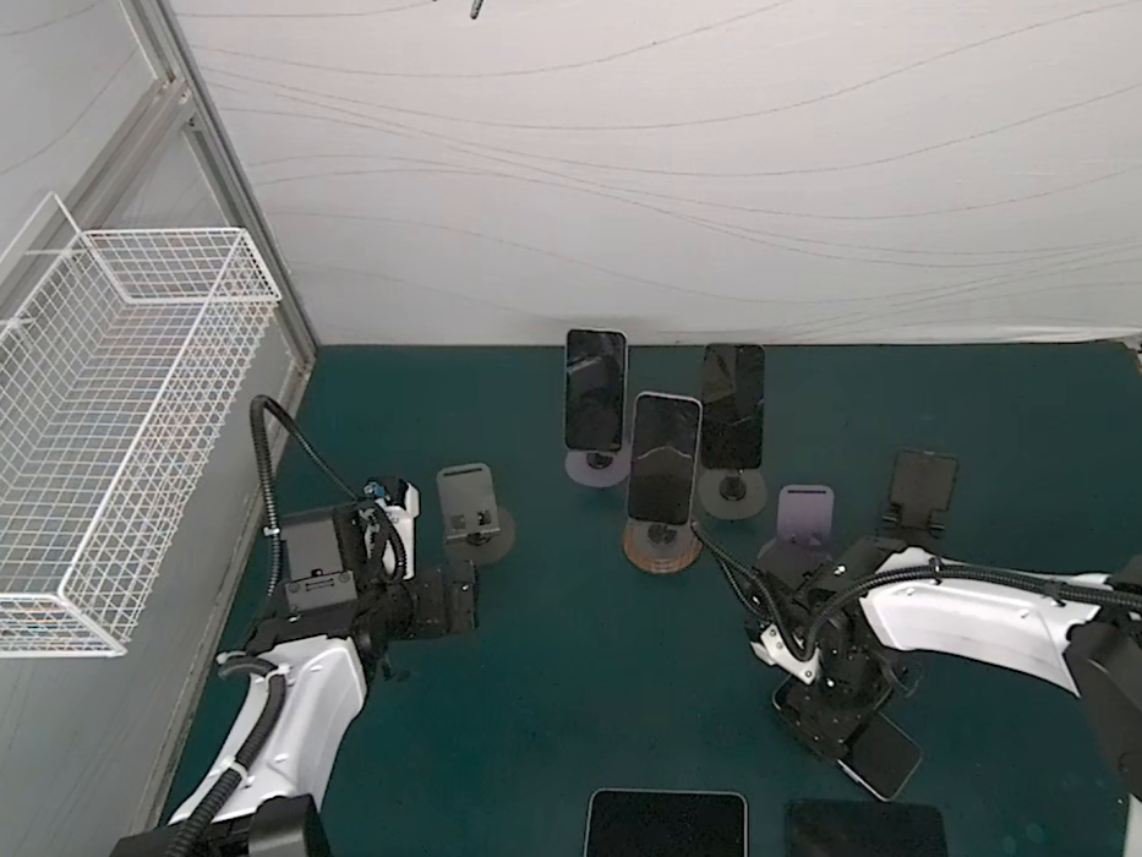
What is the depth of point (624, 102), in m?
0.98
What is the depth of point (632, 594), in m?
1.03
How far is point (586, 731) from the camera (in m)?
0.91
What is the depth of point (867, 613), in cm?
66.3
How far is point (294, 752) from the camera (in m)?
0.49
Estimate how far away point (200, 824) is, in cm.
43.9
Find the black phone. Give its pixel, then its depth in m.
(830, 838), 0.823 m
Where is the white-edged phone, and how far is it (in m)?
(645, 830), 0.825 m
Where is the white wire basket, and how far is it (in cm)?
(37, 476), 70.3 cm
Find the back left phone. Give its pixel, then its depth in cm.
(595, 402), 104.5 cm
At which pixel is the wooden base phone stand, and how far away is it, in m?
(660, 549), 1.037 m
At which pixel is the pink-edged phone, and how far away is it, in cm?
(667, 432), 94.4 cm
